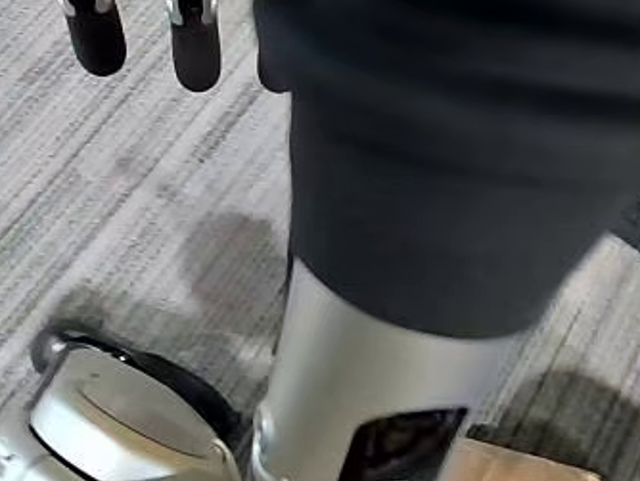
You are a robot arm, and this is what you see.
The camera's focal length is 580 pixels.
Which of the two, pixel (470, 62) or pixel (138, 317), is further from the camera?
pixel (138, 317)
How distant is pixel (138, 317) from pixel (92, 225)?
~97 millimetres
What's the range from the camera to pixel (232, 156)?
~562 millimetres
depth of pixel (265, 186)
~562 millimetres
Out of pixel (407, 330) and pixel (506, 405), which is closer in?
pixel (407, 330)
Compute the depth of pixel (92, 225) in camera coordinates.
~526 millimetres
